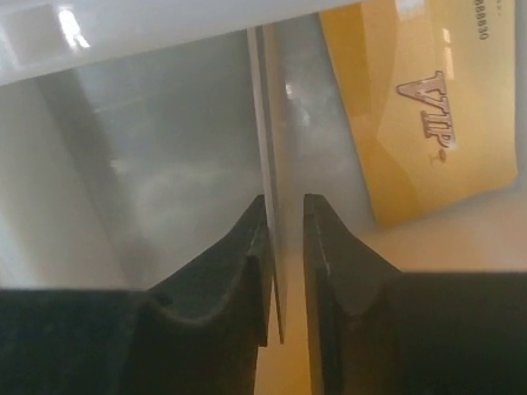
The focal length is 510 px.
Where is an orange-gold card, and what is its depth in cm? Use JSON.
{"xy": [420, 42], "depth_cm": 15.5}
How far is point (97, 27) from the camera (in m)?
0.065
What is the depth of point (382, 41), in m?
0.153
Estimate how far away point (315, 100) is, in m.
0.160
